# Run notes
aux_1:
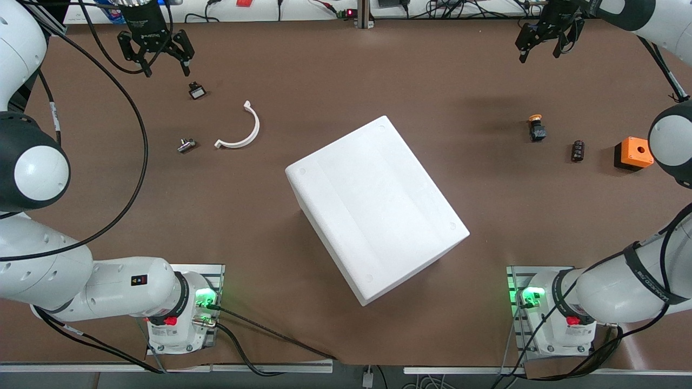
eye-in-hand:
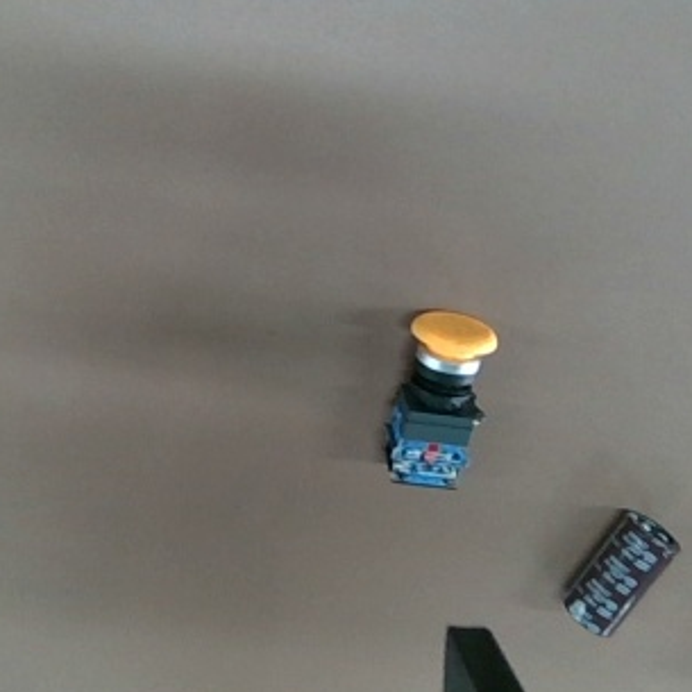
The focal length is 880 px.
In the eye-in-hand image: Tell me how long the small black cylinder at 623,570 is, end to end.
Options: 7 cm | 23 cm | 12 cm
7 cm
